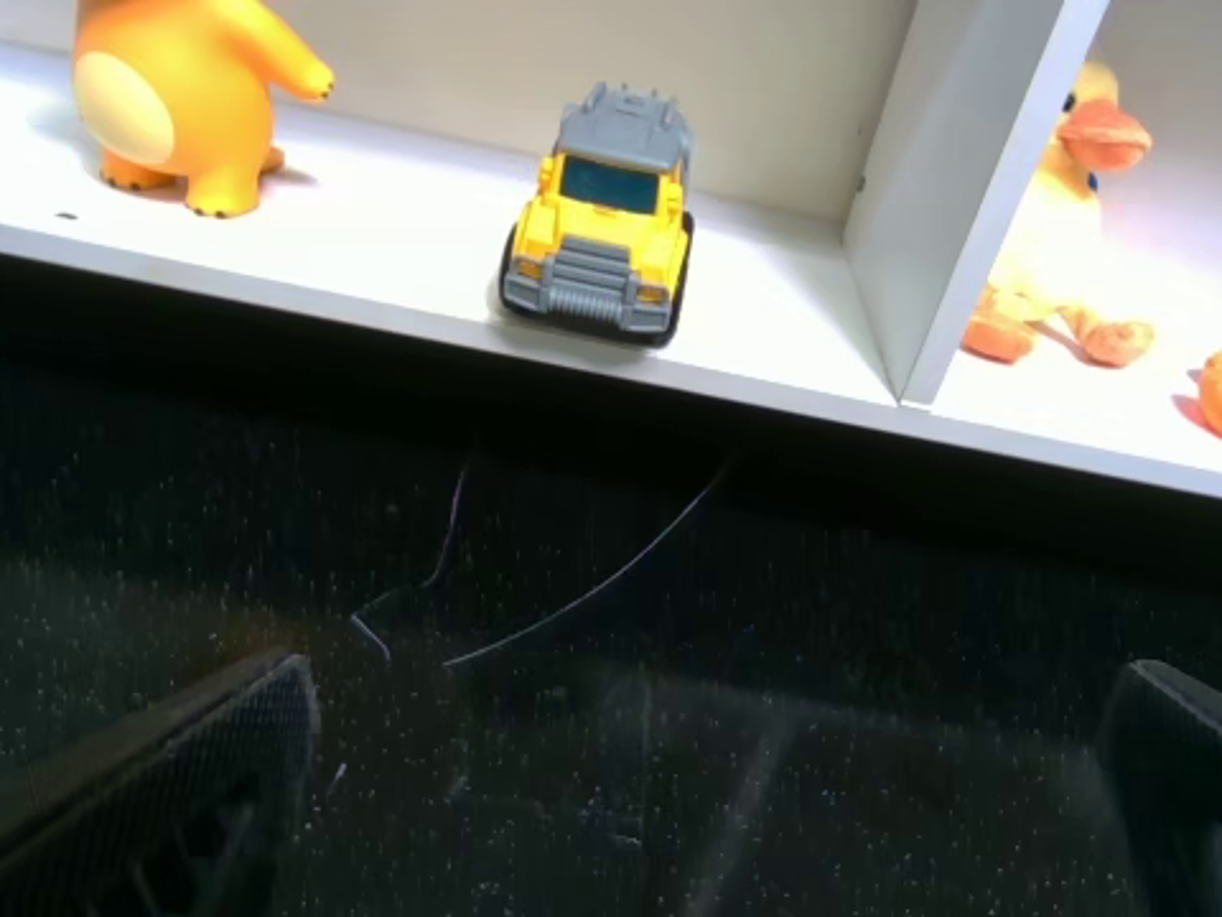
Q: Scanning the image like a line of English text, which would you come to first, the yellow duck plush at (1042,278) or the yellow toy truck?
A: the yellow toy truck
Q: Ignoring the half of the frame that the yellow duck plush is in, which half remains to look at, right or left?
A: left
